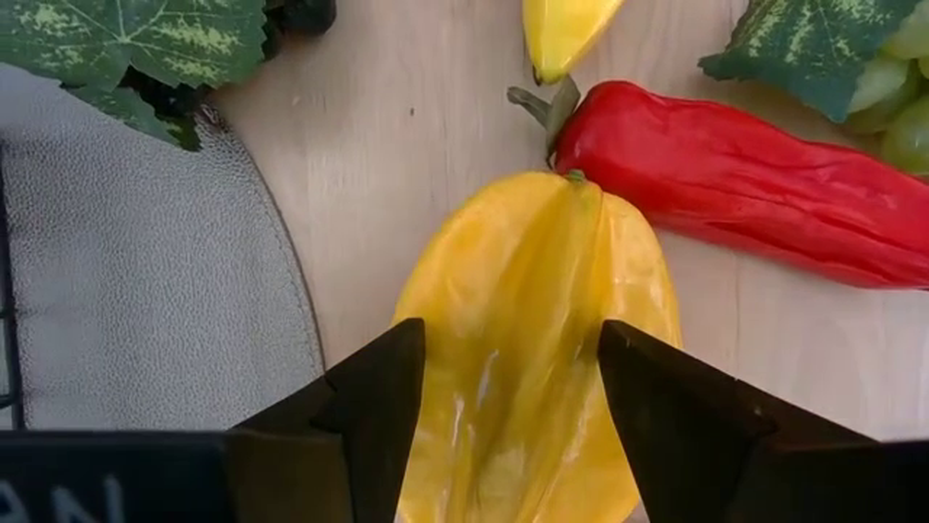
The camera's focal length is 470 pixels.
1. From the wrist cam's point of view, where is the grape leaf relative to the gripper's aim, horizontally and vertically? I need it in m. Round it. Number only. Positive means right and down.
-0.09, -0.07
2. Between the red chili and the yellow ridged fruit, which sits closer to the tool tip?
yellow ridged fruit
